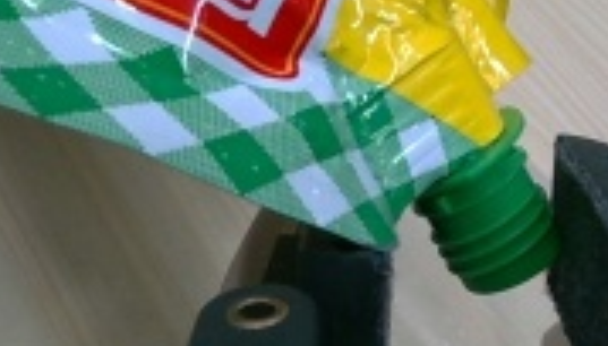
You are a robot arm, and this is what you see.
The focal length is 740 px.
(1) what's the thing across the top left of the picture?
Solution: it's a shiny food-style pouch or packet with a checked pattern.
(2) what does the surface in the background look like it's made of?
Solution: light wood, or something wood-look
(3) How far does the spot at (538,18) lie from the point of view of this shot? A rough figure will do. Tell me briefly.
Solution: That's 34 cm.
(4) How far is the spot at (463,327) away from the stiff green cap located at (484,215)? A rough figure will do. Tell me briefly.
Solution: 14 cm
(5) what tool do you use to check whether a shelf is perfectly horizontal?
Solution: a spirit level
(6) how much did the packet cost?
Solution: i can't tell what it cost from a photo.
